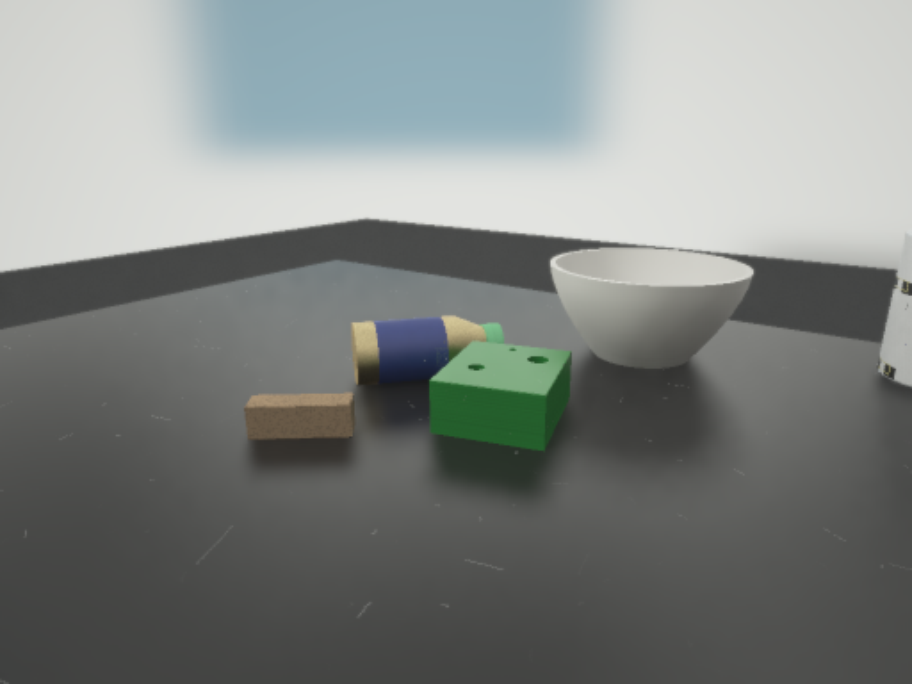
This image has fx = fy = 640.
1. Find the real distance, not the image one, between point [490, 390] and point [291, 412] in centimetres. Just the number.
11.8
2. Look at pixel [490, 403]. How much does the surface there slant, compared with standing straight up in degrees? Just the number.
0
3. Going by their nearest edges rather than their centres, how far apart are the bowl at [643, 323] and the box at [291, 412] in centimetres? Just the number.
18.7
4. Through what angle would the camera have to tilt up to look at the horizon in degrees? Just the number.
18
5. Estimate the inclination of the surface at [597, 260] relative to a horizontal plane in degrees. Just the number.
75
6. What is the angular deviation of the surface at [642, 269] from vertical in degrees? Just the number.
20
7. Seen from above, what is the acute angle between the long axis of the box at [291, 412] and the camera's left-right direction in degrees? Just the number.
3
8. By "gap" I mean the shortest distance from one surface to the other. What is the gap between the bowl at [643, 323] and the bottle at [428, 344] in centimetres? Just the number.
5.8
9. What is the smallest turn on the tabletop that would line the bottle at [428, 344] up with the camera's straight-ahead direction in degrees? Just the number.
76
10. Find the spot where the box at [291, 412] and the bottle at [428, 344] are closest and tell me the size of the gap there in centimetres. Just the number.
4.9
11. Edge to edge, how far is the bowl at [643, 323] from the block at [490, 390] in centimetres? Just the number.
5.5
